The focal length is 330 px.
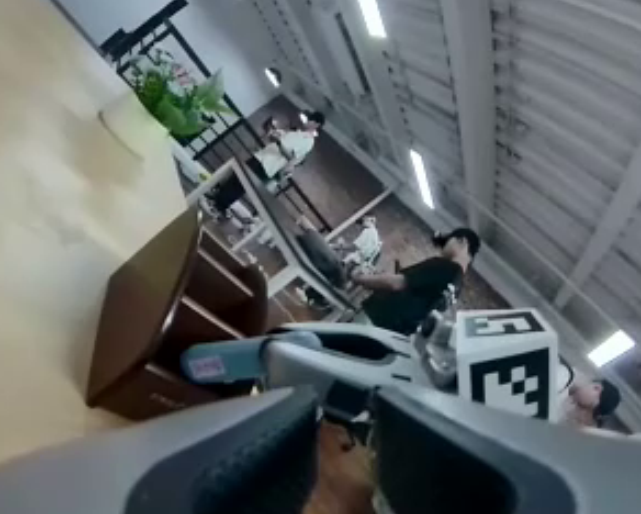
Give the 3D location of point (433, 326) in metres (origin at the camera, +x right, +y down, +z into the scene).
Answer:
(0.087, 0.056, 0.251)

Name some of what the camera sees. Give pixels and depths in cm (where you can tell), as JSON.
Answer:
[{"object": "knife", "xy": [231, 363], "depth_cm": 23.9}, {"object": "organizer", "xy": [161, 304]}]

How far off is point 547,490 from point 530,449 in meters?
0.012

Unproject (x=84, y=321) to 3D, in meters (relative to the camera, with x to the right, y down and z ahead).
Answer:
(-0.209, 0.062, 0.265)

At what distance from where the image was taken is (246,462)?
80 mm

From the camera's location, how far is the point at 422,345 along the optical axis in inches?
9.83

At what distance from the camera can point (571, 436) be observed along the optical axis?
0.061 m

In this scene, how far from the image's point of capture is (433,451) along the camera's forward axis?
7.7 cm

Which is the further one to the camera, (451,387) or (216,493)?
(451,387)

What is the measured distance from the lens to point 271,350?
0.728 ft

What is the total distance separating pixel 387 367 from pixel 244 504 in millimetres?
155

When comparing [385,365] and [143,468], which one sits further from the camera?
[385,365]

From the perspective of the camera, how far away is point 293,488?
10.1 centimetres

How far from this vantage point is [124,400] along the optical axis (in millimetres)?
212

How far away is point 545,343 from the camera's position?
0.186 meters

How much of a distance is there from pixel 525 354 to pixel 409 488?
5.68 inches

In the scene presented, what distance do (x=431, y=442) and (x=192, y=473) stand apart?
0.187ft
